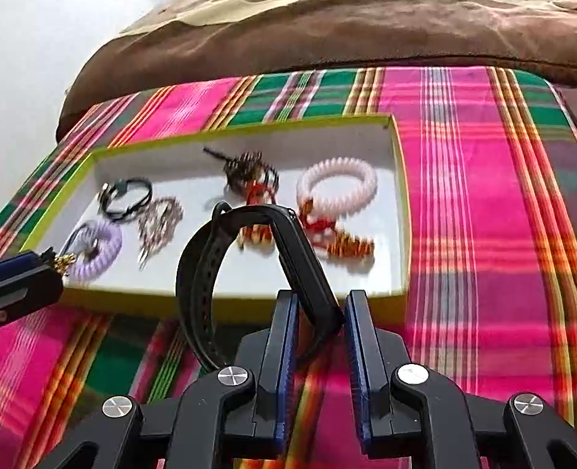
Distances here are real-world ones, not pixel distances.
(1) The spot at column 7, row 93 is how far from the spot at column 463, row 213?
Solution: Roughly 1631 mm
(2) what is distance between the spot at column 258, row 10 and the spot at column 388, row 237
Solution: Roughly 793 mm
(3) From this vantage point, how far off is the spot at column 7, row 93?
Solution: Roughly 1124 mm
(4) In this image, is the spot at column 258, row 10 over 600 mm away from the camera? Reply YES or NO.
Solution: YES
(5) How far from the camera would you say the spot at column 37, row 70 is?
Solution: Roughly 1239 mm
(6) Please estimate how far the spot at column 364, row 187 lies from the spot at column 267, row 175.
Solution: Roughly 72 mm
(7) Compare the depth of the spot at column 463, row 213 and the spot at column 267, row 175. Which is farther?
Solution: The spot at column 267, row 175
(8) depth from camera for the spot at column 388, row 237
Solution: Roughly 219 mm
